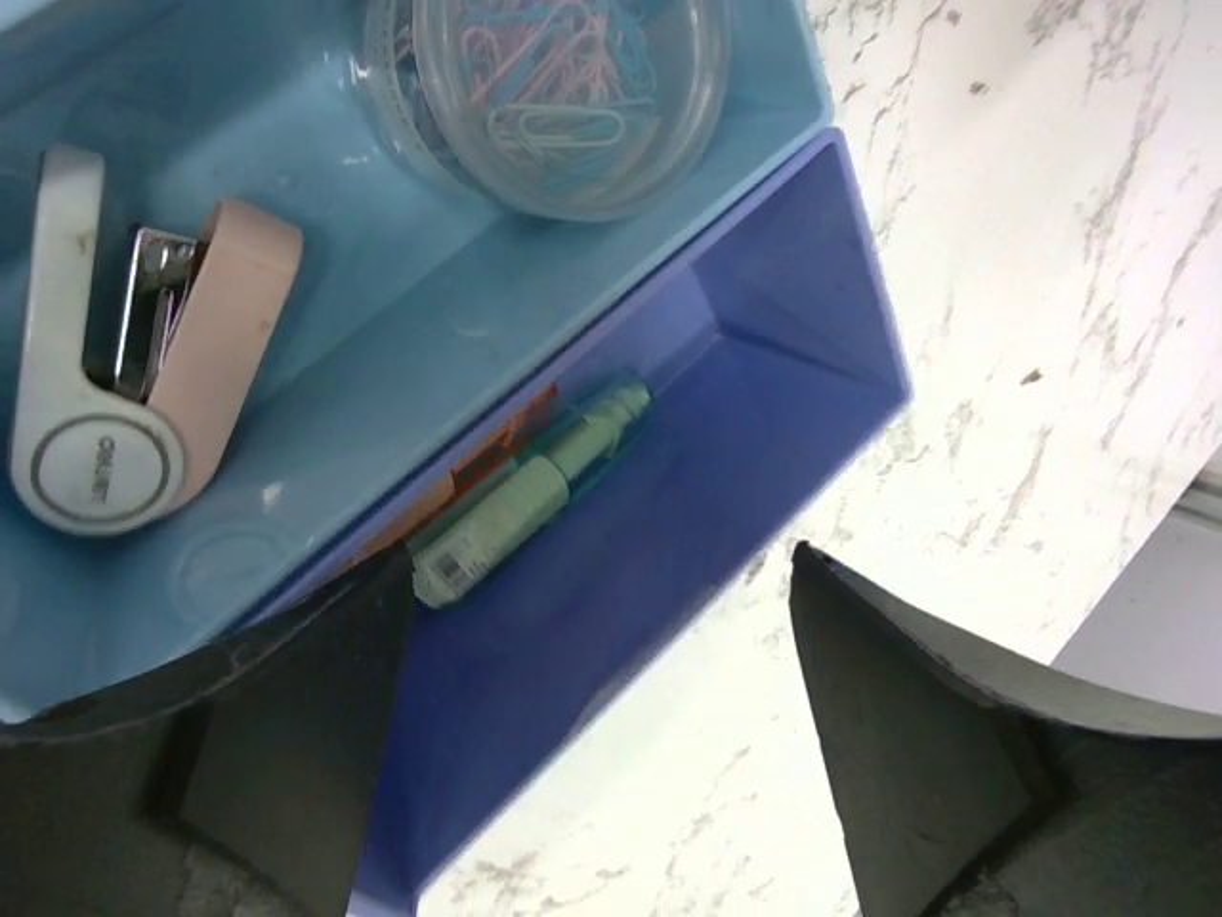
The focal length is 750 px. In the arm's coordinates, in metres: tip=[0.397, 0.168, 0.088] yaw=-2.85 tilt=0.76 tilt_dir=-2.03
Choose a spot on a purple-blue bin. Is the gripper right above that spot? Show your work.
Purple-blue bin: at (760, 335)
Spot straight below the gripper: (480, 479)
Offset right in the image: about 0.084 m
Offset up in the image: about 0.031 m
Image right, in the arm's axes = (cos(yaw), sin(yaw)) = (cos(-2.85), sin(-2.85)) = (-0.958, -0.287)
Image up, in the arm's axes = (-sin(yaw), cos(yaw)) = (0.287, -0.958)
Move = offset right * image right + offset up * image up = 0.084 * (-0.958, -0.287) + 0.031 * (0.287, -0.958) = (-0.072, -0.054) m
Target = tip + move = (0.397, 0.168) + (-0.072, -0.054) = (0.325, 0.114) m
Distance to move = sqrt((-0.072)^2 + (-0.054)^2) = 0.090 m
Lined up (within 0.02 m)? 0.090 >= 0.02, so no
